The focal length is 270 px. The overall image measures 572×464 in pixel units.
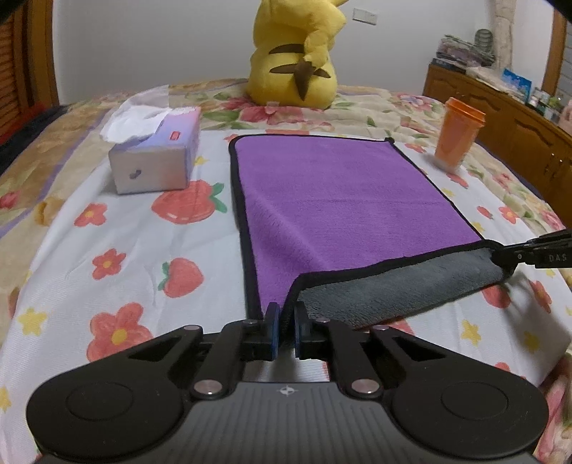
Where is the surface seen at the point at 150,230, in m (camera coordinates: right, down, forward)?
(-0.128, -0.016, 0.222)

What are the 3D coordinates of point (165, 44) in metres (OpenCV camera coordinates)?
(-0.704, -1.157, 1.057)

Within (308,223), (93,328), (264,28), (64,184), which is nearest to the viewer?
(93,328)

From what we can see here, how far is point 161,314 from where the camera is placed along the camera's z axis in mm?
165

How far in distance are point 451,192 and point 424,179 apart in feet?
0.175

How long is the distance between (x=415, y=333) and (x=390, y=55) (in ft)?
6.218

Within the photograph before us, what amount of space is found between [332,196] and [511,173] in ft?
2.381

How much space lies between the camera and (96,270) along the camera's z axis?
0.589 feet

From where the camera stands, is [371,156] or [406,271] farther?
[371,156]

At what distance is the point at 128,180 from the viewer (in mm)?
247

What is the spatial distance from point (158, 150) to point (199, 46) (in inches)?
56.21

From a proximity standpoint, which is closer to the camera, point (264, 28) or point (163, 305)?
point (163, 305)

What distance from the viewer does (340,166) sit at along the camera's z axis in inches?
13.57

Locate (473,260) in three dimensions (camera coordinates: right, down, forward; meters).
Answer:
(0.187, 0.014, 0.222)

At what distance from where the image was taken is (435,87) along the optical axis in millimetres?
1427

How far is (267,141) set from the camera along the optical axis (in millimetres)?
377

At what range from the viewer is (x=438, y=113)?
832mm

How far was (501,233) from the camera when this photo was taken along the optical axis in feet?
0.982

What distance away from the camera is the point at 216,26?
106.6 centimetres

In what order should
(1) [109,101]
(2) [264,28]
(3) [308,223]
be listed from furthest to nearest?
(1) [109,101]
(2) [264,28]
(3) [308,223]

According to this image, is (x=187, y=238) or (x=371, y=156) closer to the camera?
(x=187, y=238)

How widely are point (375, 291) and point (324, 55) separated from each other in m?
0.573

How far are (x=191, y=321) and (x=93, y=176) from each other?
263 mm
